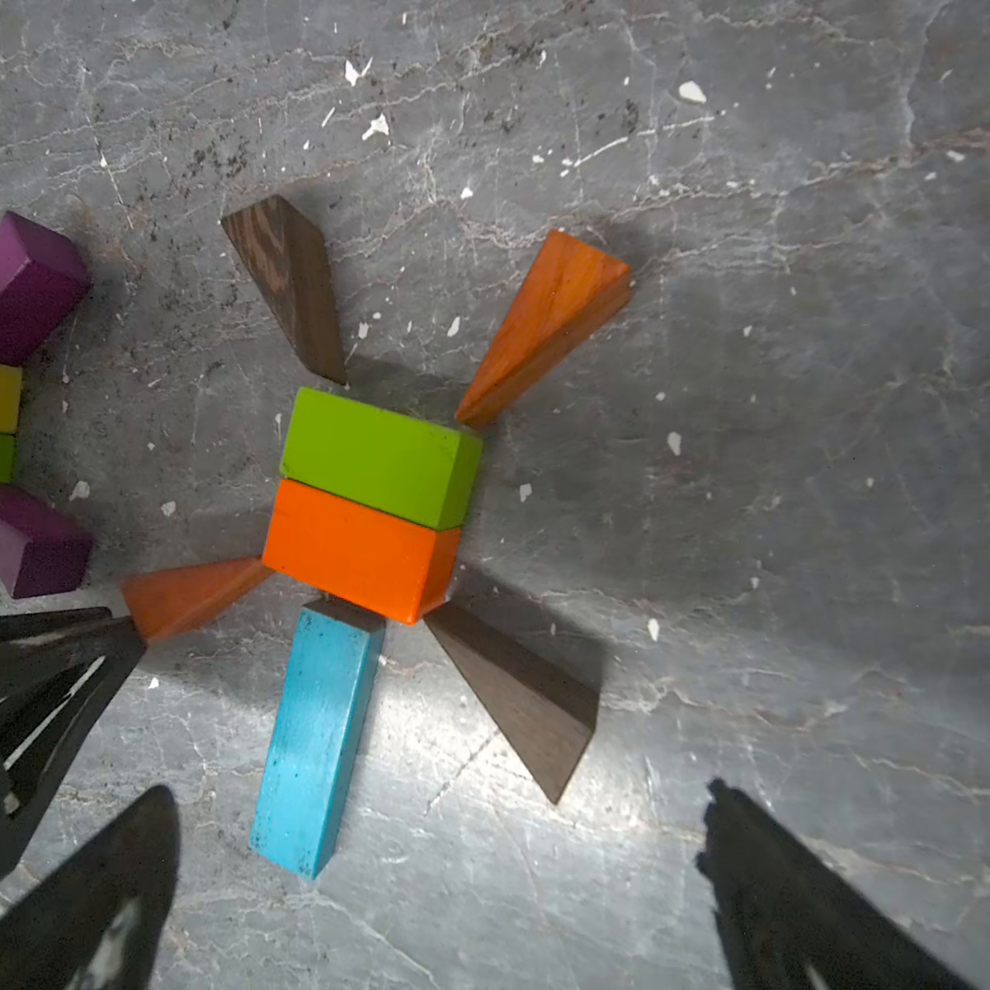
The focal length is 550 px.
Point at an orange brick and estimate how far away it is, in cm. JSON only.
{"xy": [346, 548], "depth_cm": 18.2}
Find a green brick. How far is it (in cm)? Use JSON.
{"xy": [390, 462], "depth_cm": 17.7}
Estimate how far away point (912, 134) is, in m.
0.16
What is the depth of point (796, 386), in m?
0.17
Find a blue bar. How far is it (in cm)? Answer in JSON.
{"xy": [335, 634], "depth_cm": 19.9}
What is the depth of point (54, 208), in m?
0.26
